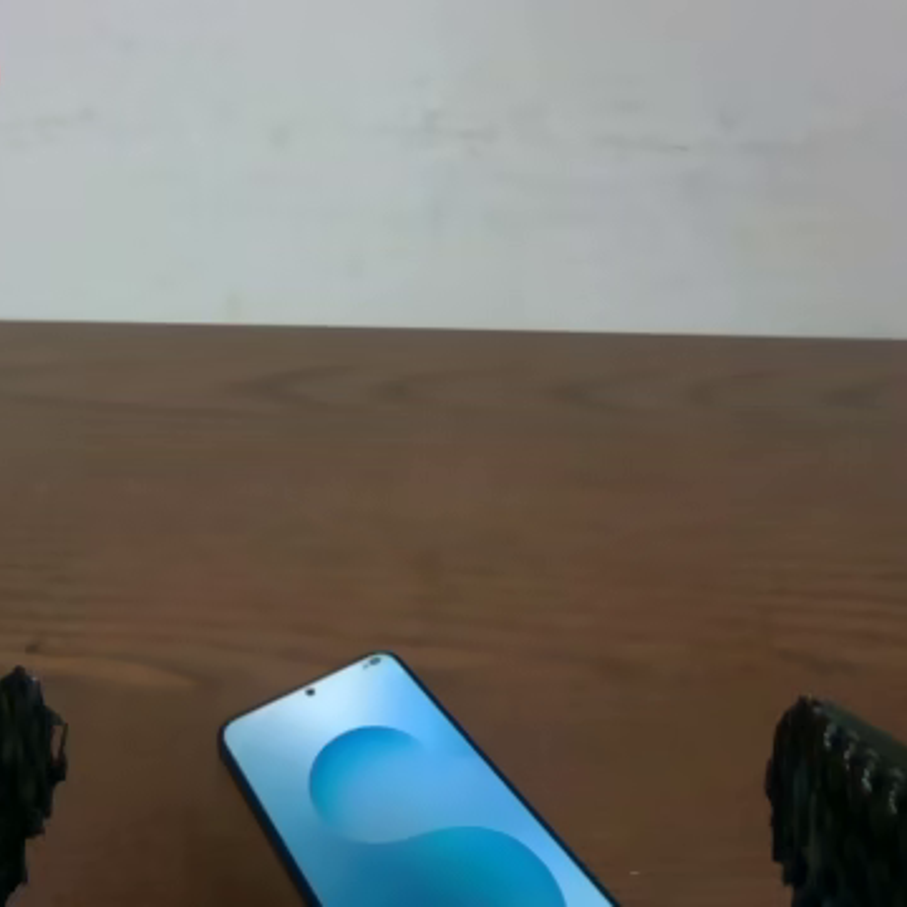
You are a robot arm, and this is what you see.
1. How far the fingers are from the phone in centimetres? Answer in JSON.
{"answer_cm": 18.7}
